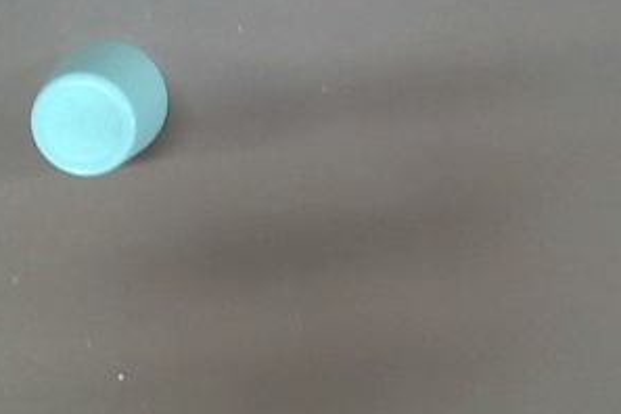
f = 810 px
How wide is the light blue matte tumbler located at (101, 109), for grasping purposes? Approx. 0.061 m
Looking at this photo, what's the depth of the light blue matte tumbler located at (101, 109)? Approx. 0.430 m
